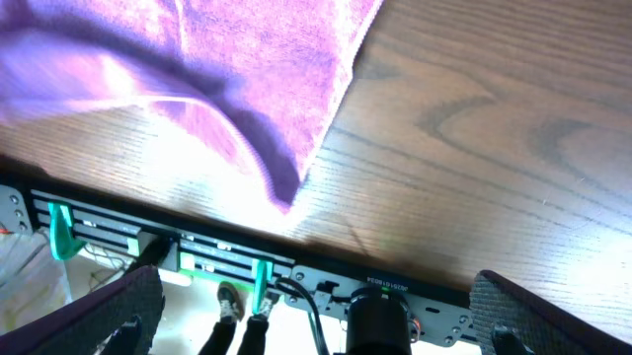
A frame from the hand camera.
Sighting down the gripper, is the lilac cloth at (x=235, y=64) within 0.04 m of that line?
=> No.
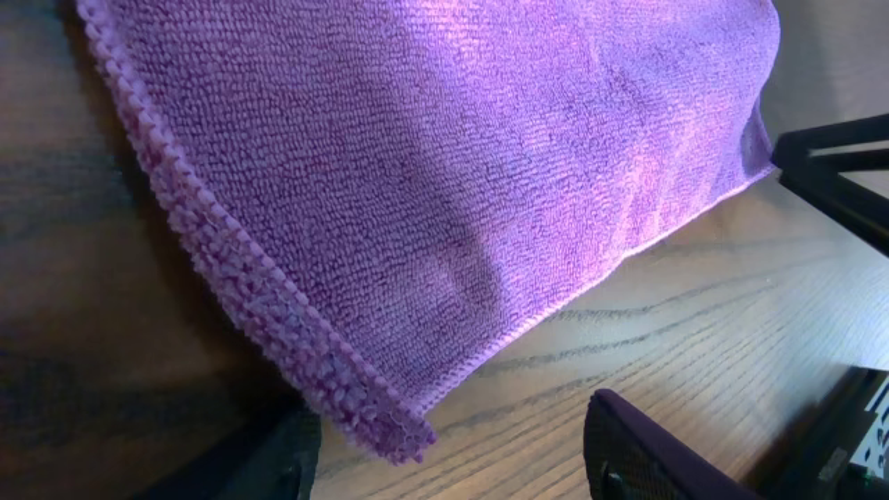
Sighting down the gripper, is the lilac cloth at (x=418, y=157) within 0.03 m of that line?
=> No.
